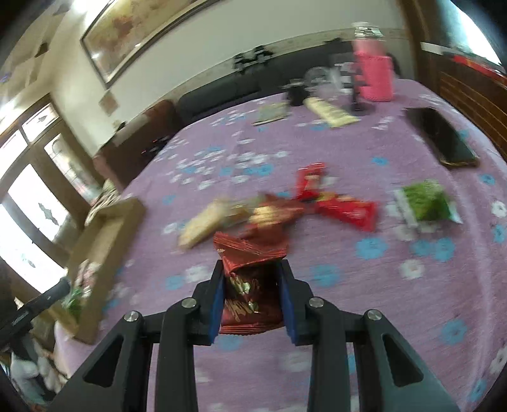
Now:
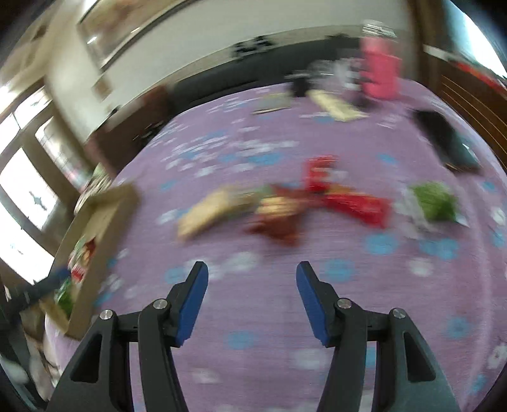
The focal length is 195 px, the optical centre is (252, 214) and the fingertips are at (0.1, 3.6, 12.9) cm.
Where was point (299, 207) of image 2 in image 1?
[290, 215]
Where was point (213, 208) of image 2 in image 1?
[210, 219]
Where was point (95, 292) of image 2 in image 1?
[103, 299]
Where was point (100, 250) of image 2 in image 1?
[108, 261]
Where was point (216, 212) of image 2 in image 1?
[213, 223]
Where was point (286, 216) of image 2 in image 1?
[276, 224]
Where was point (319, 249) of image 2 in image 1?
[309, 255]
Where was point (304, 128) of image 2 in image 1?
[299, 137]
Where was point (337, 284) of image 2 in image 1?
[325, 289]
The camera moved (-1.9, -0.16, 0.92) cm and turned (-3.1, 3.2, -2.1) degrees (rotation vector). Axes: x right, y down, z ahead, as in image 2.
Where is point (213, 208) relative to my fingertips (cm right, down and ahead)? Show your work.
Match in image 1: (210, 219)
Lens distortion: small
Without the rotation = (210, 219) rotated by (3.1, -3.2, 2.1) degrees = (198, 207)
Disparity in x = 198 - 213 = -15 px
Pixels from centre = 198 - 252 = -54 px
Depth = (focal length · move right - pixels from centre · move ahead) / disparity = (195 · (-1.9) - (-54) · 0.92) / (-15) = (-370.5 - (-49.68)) / (-15) = -320.82 / (-15) = 21.4 cm
Right of the camera ≈ -4.4 cm
Down from the camera ≈ -0.6 cm
Offset = (right, down, depth) - fingertips = (-4.4, -0.6, 21.4) - (0.1, 3.6, 12.9) = (-4.5, -4.2, 8.5) cm
Between the fingers? no
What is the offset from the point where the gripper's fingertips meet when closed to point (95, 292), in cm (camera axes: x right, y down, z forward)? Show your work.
Match in image 1: (103, 299)
Lens distortion: too large to triangulate
Depth by eye ≈ 20.2 cm
Right of the camera ≈ -23.4 cm
Down from the camera ≈ 11.7 cm
Offset = (right, down, depth) - fingertips = (-23.4, 11.7, 20.2) - (0.1, 3.6, 12.9) = (-23.5, 8.1, 7.3) cm
Between the fingers? no
